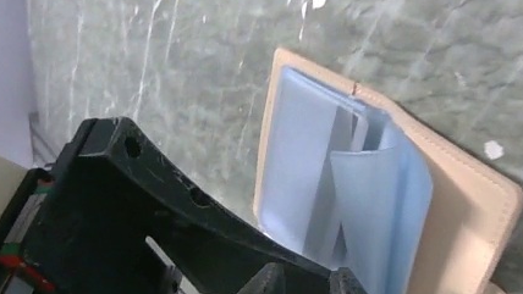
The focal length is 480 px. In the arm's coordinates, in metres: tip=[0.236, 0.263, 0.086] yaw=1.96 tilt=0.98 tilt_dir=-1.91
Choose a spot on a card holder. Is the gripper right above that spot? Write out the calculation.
Card holder: at (372, 215)
Spot straight below the gripper: (418, 233)
Offset right in the picture ~ -0.023 m
Offset up in the picture ~ 0.002 m
Picture right, in the arm's axes = (cos(yaw), sin(yaw)) = (cos(1.96), sin(1.96)) = (-0.379, 0.925)
Picture up, in the arm's axes = (-sin(yaw), cos(yaw)) = (-0.925, -0.379)
Move = offset right * picture right + offset up * picture up = -0.023 * (-0.379, 0.925) + 0.002 * (-0.925, -0.379) = (0.007, -0.022) m
Goal = tip + move = (0.236, 0.263) + (0.007, -0.022) = (0.243, 0.241) m
Length of the move = sqrt(0.007**2 + (-0.022)**2) = 0.023 m
Lined up (within 0.02 m)? 0.023 >= 0.02, so no
